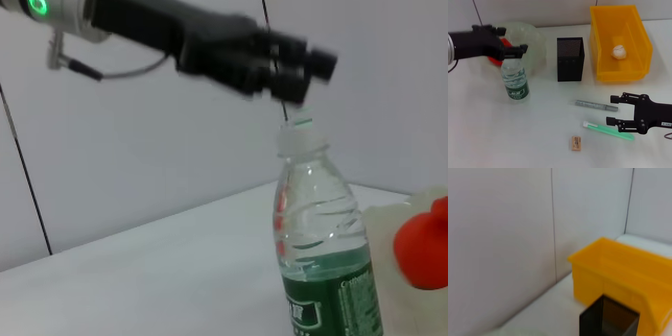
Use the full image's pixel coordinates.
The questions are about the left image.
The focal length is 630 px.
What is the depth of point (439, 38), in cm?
67.9
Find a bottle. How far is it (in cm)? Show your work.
Pixel: (329, 278)
Edge pixels: (277, 262), (368, 245)
Size in the image = sqrt((368 - 277)^2 + (262 - 245)^2) = 93 px
True size: about 5.9 cm
Distance from the camera = focal length * true size / size in the image = 630 * 5.9 / 93 = 40.0 cm
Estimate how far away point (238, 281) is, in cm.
65.0
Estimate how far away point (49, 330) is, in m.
0.63
